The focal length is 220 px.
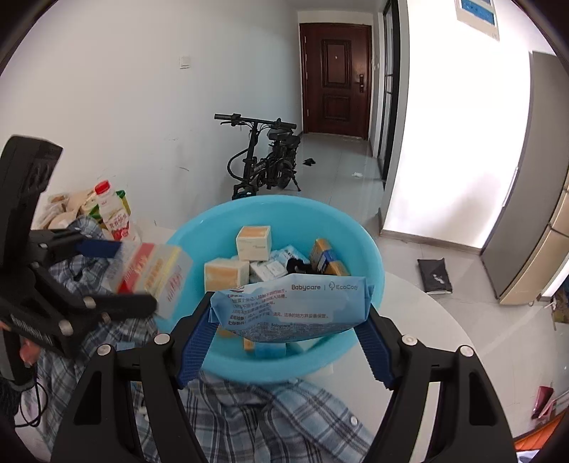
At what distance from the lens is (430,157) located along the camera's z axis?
106.3 centimetres

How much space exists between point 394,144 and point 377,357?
5.145ft

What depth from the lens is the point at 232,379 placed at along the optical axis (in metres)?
0.161

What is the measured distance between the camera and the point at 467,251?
133.5cm

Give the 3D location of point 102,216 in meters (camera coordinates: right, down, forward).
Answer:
(-0.417, -0.051, 0.375)

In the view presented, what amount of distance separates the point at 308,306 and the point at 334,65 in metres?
4.038

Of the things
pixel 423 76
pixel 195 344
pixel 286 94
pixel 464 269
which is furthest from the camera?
pixel 286 94

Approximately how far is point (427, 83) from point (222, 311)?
1.391 metres

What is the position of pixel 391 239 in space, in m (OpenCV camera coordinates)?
(0.814, 0.012, 1.511)

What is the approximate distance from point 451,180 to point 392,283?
1.240 m

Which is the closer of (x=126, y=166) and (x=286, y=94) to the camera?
(x=126, y=166)

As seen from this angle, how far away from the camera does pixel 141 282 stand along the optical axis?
0.137 meters

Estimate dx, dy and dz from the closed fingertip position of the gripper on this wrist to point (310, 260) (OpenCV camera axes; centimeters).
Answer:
(4.5, 0.3, 24.2)

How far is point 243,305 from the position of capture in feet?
0.323

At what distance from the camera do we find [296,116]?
3.186m

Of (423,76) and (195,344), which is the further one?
(423,76)

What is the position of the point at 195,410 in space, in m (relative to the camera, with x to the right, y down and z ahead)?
(-0.122, 0.237, 0.212)

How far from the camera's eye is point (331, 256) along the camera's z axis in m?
0.327

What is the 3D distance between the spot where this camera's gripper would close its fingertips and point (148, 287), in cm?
9.9

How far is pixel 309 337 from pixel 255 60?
2.338m

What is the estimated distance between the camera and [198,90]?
43.14 inches

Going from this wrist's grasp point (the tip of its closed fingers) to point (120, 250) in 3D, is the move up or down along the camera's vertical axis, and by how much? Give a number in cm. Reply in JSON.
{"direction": "up", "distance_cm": 2.4}

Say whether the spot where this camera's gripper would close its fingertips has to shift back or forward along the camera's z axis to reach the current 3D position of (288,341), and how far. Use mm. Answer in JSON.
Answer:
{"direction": "back", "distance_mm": 25}

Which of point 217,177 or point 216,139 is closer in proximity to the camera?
point 216,139

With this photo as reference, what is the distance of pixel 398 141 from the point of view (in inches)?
45.26

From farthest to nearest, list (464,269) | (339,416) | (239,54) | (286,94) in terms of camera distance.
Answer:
(286,94) → (239,54) → (464,269) → (339,416)

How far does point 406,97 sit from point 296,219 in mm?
1152
